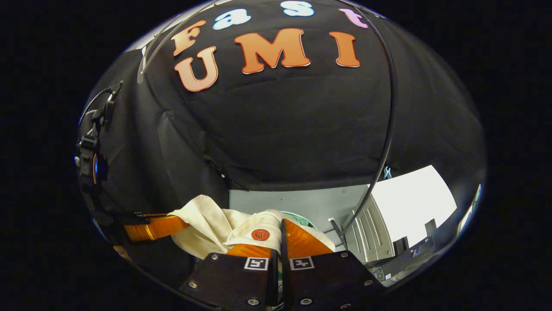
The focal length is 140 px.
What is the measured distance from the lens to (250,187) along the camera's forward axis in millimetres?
1251

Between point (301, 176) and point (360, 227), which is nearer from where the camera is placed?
point (360, 227)

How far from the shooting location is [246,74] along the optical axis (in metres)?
0.580

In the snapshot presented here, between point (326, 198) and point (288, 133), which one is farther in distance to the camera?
point (326, 198)

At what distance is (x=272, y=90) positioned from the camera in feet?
2.117

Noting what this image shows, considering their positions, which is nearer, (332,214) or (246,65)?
(246,65)

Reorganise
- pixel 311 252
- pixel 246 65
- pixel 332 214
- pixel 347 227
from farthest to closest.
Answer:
pixel 332 214 > pixel 347 227 > pixel 246 65 > pixel 311 252

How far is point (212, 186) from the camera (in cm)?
101.5

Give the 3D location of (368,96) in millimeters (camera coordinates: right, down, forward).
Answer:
(547, -426, 614)

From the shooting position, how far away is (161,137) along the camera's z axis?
0.645m

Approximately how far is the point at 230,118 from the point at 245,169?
19.35 inches

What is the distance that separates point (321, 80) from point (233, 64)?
1.568ft

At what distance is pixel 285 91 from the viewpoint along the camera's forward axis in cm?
64.6

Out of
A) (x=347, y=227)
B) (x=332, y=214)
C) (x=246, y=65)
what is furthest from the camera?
(x=332, y=214)

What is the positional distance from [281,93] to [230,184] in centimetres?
98.8

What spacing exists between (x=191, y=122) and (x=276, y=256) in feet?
3.065

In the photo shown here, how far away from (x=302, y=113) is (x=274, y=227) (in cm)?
71.7

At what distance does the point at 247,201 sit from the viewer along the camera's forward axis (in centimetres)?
127.0

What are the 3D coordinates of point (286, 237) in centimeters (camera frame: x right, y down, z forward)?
(0.9, 7.7, 10.1)

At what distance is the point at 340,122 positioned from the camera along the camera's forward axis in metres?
0.737

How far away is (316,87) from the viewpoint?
62.1 centimetres

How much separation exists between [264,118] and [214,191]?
2.551ft

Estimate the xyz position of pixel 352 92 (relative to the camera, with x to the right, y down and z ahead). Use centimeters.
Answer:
(43.4, -43.0, 61.4)
